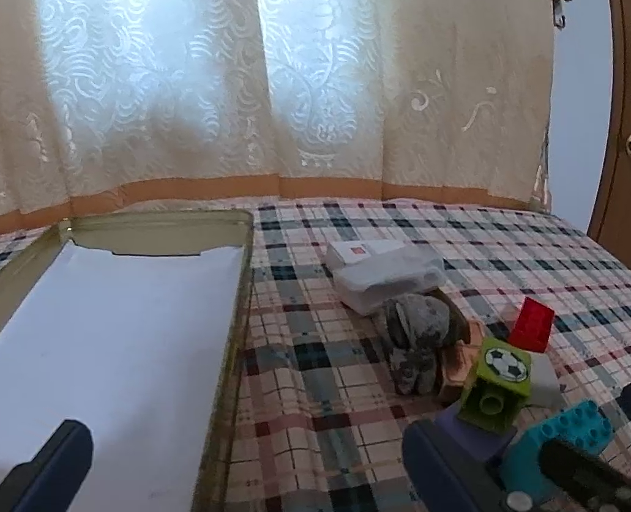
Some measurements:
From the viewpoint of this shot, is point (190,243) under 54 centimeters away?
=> yep
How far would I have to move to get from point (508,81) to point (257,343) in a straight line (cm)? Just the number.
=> 53.1
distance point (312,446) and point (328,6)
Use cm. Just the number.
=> 45.7
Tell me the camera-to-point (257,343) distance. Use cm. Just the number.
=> 24.8
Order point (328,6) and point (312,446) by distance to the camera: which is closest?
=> point (312,446)
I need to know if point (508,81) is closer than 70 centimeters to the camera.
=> yep
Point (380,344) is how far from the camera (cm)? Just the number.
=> 25.9
